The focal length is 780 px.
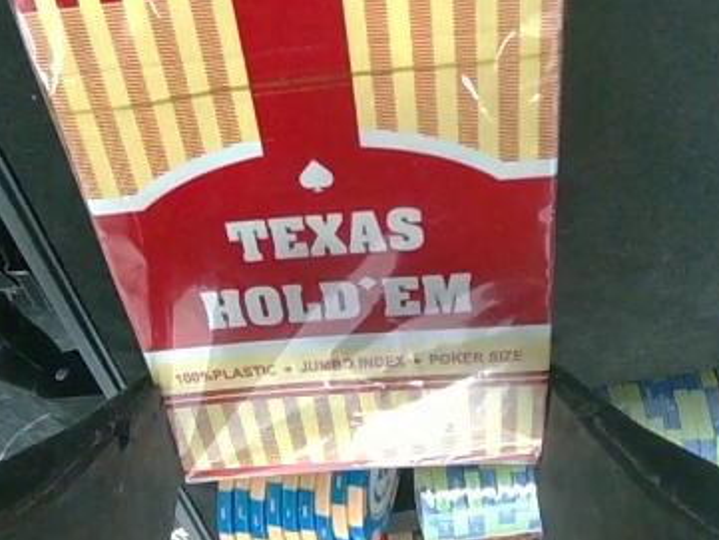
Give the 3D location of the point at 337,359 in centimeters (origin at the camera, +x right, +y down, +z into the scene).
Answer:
(-0.3, 1.4, 12.4)

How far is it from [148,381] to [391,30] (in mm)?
69

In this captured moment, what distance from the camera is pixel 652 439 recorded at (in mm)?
103

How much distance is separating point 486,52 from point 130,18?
0.143 ft

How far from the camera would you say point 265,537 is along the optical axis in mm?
168

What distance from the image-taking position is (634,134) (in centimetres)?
12.0

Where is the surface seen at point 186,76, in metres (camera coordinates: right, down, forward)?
(-0.022, -0.024, 0.098)

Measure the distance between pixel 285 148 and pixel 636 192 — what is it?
61 millimetres

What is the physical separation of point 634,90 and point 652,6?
1.3 centimetres

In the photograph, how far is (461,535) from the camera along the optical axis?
0.17 meters

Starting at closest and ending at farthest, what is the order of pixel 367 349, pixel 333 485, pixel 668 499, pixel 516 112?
pixel 668 499 → pixel 516 112 → pixel 367 349 → pixel 333 485

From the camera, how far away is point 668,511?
7.8 cm

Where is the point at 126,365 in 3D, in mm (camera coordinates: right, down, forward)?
(-44, 18, 148)

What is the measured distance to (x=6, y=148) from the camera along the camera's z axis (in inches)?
4.45

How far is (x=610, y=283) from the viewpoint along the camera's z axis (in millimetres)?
143

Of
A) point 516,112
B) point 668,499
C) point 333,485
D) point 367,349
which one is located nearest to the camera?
point 668,499

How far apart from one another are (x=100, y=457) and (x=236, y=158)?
0.138 feet

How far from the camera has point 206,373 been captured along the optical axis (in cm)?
12.7

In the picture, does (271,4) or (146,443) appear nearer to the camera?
(271,4)

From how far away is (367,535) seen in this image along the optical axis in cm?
16.9

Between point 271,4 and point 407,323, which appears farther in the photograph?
point 407,323

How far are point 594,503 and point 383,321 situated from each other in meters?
0.04

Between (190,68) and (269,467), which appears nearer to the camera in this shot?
(190,68)
